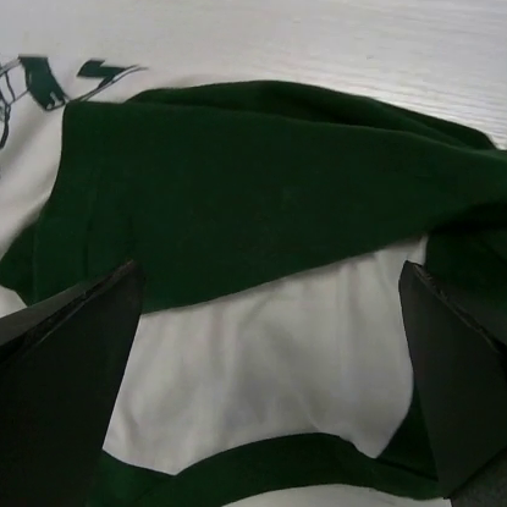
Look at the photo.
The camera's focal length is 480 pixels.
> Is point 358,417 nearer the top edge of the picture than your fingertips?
no
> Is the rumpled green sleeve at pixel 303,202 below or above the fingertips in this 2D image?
above
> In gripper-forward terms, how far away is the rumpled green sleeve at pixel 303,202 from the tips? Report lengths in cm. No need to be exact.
6 centimetres
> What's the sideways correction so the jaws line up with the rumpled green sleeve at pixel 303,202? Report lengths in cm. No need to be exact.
1 centimetre to the right
